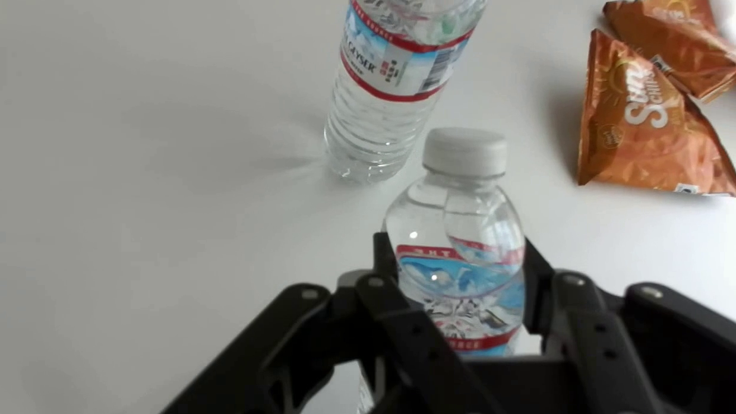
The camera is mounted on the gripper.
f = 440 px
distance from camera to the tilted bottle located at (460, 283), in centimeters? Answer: Its depth is about 14.2 cm.
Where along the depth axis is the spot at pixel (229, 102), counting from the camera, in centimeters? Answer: The spot at pixel (229, 102) sits about 32.8 cm away.
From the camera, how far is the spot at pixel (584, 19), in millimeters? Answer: Approximately 455 mm.
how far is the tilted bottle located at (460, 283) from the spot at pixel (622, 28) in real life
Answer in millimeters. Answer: Roughly 427 mm in a straight line.
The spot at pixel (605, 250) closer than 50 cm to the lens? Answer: yes
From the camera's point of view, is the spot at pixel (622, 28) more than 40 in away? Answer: no
